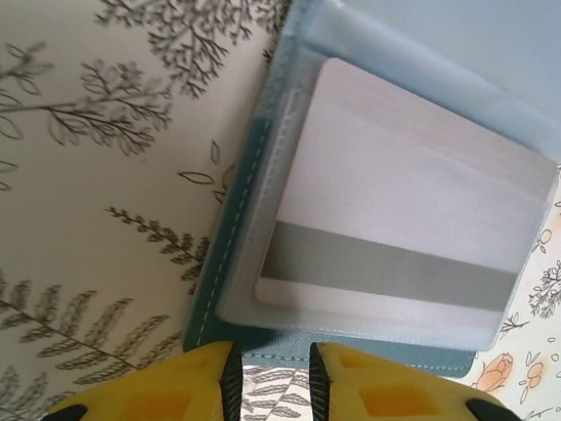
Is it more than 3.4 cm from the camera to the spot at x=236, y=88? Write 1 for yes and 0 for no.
1

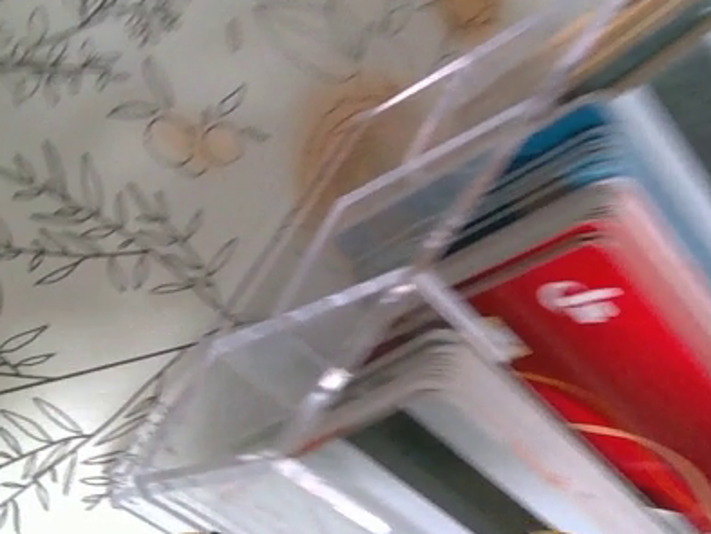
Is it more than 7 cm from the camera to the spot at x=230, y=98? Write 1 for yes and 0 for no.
1

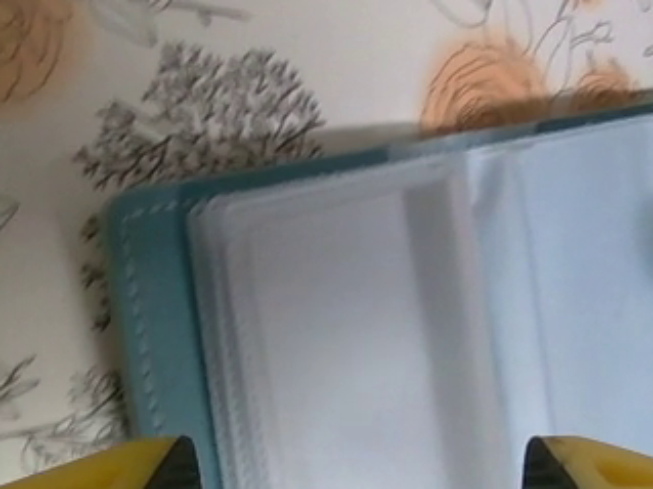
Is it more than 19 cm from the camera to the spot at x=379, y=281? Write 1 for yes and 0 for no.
0

